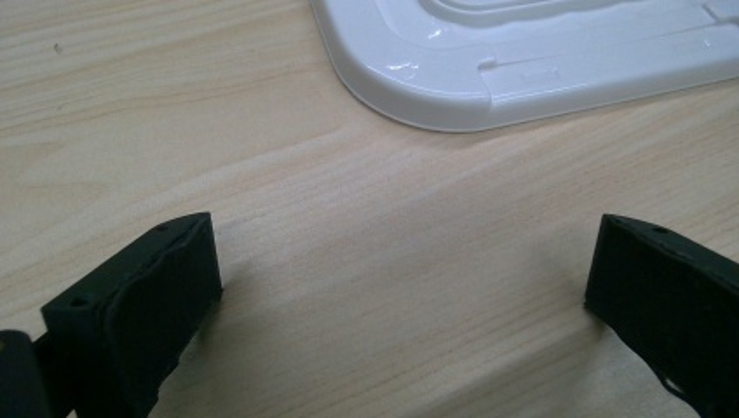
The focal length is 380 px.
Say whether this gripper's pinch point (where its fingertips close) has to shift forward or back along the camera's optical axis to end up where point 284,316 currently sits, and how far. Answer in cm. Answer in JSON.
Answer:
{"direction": "back", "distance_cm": 1.8}

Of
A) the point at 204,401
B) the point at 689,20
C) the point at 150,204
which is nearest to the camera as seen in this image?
the point at 204,401

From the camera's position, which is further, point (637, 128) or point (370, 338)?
point (637, 128)

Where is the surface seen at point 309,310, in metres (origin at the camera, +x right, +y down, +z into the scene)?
(-0.015, 0.026, 0.096)

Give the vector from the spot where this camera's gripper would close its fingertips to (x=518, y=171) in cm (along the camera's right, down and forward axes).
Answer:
(3.5, -1.9, 0.1)

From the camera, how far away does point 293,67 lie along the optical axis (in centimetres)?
13.3

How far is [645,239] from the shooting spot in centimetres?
7.2

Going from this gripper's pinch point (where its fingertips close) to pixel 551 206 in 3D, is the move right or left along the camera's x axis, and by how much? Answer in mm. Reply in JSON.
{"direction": "right", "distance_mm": 43}

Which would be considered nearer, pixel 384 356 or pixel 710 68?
pixel 384 356

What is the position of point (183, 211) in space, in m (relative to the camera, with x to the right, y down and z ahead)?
(-0.053, 0.001, 0.109)

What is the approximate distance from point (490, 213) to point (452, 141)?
2.6cm

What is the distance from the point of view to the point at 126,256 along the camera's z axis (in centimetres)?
6.6

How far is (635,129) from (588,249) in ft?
0.160

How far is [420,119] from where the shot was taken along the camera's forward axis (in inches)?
4.64

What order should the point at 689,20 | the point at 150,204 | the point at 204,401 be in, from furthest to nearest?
1. the point at 689,20
2. the point at 150,204
3. the point at 204,401

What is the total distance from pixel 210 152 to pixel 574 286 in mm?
112

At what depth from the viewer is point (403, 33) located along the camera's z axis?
0.417ft

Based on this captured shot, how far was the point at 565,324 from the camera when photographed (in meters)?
0.094

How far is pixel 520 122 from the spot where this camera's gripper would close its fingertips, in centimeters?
5.3

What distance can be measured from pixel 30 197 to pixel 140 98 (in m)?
0.044

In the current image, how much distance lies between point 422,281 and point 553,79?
2.98 inches

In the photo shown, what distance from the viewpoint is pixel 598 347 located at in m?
0.092

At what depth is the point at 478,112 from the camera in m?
0.114

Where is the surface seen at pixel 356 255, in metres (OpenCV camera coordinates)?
(-0.004, 0.012, 0.102)

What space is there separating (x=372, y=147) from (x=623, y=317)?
7.8 cm

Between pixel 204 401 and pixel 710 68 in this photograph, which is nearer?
pixel 204 401

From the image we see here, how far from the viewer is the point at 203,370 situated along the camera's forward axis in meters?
0.089
